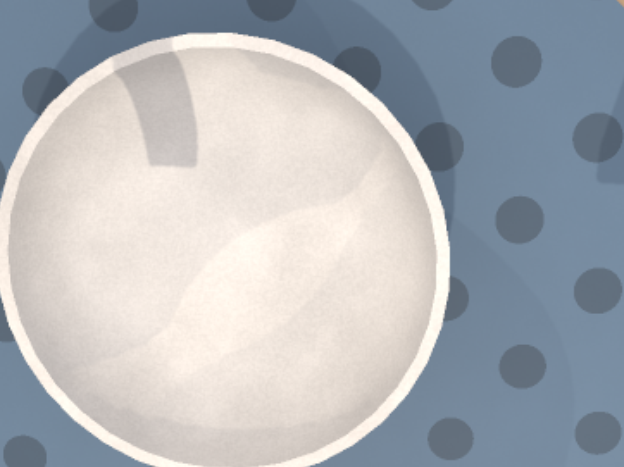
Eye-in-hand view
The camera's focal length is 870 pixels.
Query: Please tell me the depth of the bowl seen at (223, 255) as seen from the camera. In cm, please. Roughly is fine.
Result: 23 cm
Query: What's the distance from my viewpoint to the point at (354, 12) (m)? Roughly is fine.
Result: 0.22 m
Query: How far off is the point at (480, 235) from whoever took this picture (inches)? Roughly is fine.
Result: 9 in
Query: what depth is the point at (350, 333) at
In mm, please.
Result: 222 mm
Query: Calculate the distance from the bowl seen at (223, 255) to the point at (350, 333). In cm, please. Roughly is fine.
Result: 4 cm
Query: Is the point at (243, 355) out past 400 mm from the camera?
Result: No
